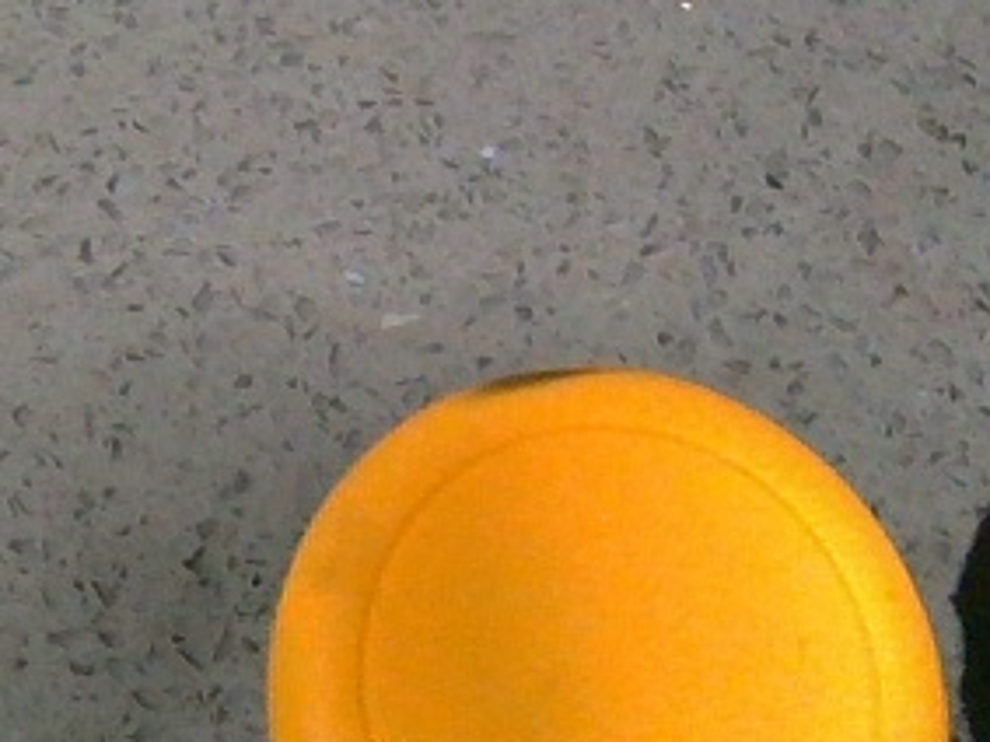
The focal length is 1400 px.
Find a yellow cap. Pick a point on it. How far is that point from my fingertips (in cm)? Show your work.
Where the fingertips would meet: at (429, 570), depth ≈ 10.2 cm
Yellow cap: at (603, 722), depth ≈ 7.7 cm
Ahead = object depth - fingertip depth = 7.7 - 10.2 = -2.5 cm
Right of the fingertips ≈ 0.7 cm
Down from the fingertips ≈ 0.3 cm
Total distance = √(ahead² + right² + down²) = √((-2.5)² + 0.7² + 0.3²) = 2.6 cm
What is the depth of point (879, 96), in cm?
18.3
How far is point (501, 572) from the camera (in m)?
0.080
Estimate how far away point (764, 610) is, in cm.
7.9
